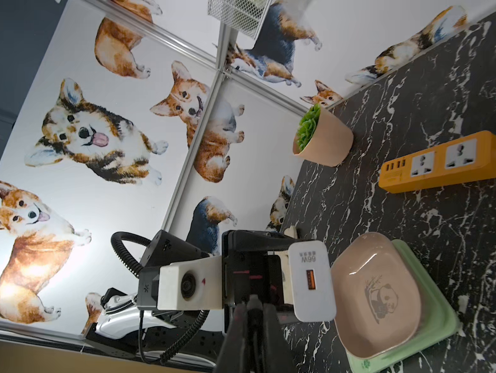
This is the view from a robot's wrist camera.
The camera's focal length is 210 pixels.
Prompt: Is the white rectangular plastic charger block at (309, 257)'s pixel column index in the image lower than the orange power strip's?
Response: Yes

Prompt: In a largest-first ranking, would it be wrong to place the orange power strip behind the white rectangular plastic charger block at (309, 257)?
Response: Yes

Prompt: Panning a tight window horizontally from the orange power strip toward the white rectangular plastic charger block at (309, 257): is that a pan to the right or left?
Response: Left

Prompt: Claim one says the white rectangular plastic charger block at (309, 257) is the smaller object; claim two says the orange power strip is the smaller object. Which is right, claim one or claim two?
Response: Claim one

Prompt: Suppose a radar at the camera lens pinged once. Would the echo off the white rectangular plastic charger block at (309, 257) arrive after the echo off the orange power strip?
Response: No

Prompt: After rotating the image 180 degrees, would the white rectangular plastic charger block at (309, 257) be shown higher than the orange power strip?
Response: Yes

